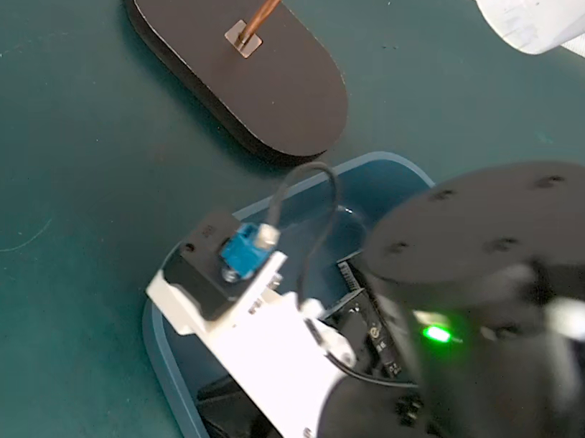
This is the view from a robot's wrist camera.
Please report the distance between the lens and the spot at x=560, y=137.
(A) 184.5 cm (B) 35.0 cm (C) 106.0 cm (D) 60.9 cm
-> D
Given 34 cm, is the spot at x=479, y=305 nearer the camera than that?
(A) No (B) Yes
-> B
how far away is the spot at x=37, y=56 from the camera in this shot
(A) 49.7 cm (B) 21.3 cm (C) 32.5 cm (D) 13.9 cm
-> C
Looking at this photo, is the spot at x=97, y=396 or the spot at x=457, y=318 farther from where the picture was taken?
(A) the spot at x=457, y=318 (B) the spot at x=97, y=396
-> B
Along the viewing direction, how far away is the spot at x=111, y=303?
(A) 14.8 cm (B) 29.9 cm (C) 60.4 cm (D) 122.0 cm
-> B
